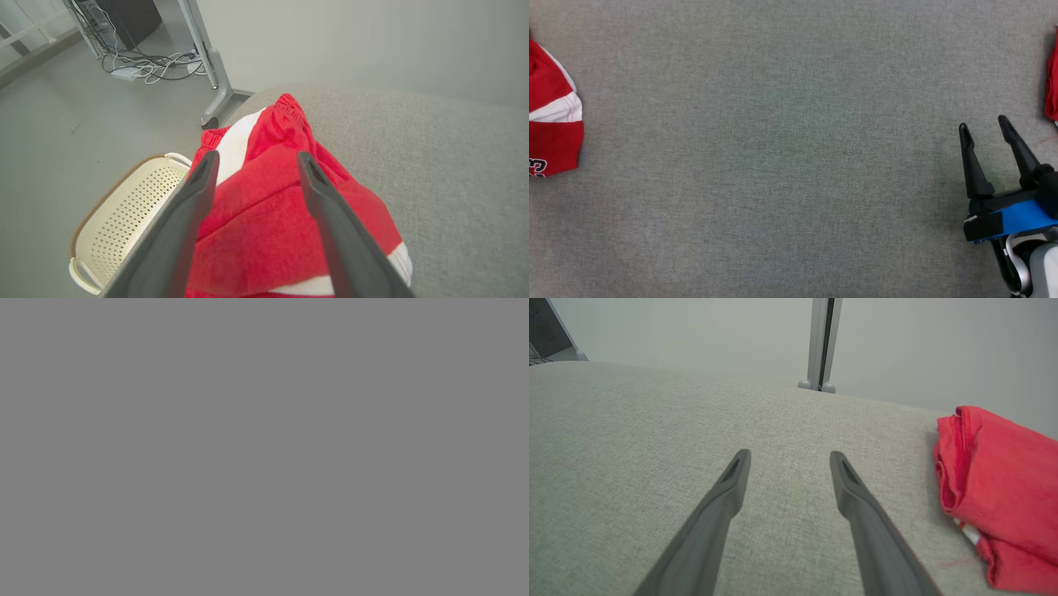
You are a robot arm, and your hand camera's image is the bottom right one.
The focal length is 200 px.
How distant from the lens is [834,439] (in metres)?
0.204

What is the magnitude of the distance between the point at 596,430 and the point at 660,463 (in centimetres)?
10.3

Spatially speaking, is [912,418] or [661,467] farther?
[912,418]

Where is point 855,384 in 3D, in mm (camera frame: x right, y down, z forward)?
(176, -166, 551)

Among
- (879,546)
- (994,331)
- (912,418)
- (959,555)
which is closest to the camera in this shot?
(879,546)

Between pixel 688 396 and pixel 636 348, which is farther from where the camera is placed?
pixel 636 348

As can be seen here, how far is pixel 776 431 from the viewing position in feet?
0.696

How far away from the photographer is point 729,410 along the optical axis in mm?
241

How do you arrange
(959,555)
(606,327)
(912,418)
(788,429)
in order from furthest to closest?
(606,327) → (912,418) → (788,429) → (959,555)

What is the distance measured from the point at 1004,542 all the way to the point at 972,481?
4.1cm

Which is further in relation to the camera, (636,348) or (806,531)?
(636,348)

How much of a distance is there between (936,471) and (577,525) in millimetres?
279

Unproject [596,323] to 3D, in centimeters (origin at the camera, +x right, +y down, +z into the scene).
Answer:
(-68.6, -42.6, 66.5)

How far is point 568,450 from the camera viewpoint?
0.184 meters

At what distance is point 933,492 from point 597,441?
312 mm

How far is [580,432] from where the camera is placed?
0.204 meters

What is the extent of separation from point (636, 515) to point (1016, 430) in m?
0.339

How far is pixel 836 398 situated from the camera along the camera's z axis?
0.291m

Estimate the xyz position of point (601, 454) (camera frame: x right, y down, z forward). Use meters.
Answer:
(-0.177, 0.008, 0.181)

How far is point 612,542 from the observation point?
12.6cm

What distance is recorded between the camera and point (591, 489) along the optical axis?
0.154 m

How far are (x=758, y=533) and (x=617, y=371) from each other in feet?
1.330

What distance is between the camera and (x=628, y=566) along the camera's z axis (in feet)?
0.382
